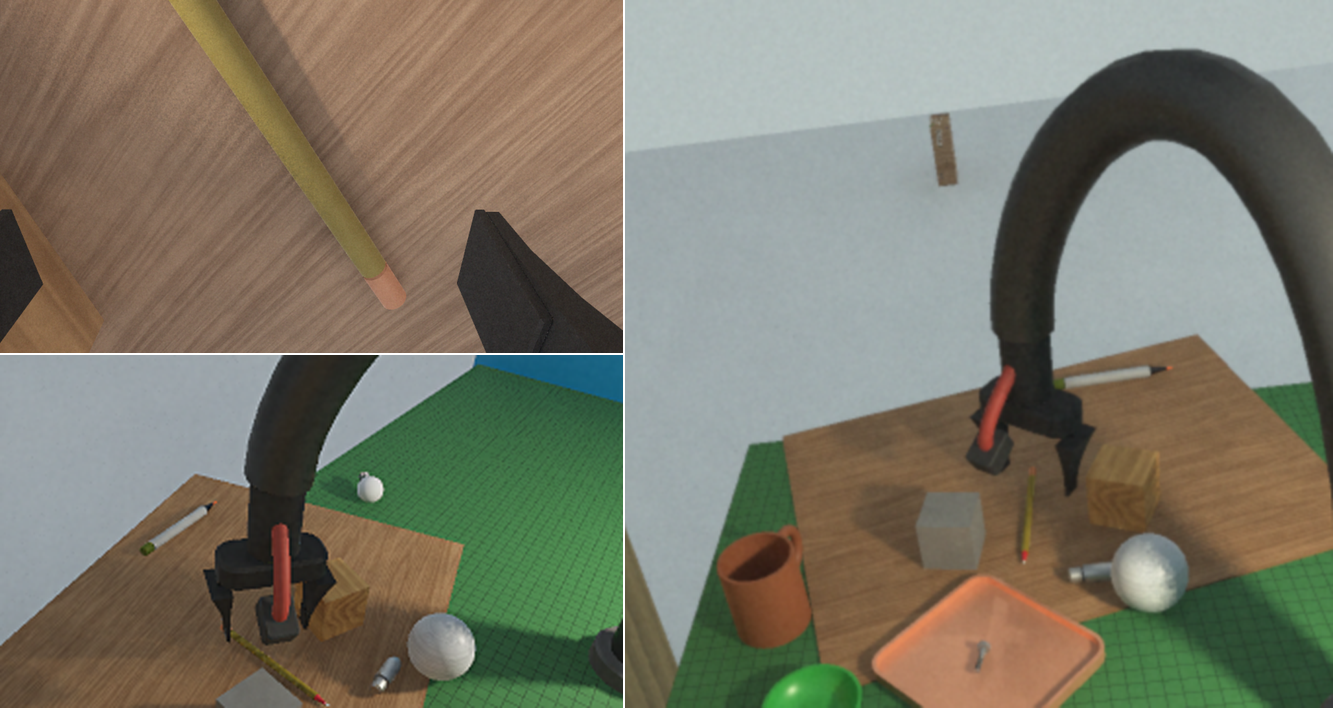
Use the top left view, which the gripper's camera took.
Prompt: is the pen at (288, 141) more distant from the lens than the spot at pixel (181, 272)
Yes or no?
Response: no

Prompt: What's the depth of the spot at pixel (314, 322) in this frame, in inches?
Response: 5.1 inches

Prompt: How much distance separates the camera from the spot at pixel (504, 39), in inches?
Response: 3.5 inches

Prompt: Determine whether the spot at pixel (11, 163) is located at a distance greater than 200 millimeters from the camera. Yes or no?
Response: no

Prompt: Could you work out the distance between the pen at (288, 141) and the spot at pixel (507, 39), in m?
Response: 0.050 meters

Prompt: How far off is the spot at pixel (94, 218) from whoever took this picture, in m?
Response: 0.107 meters

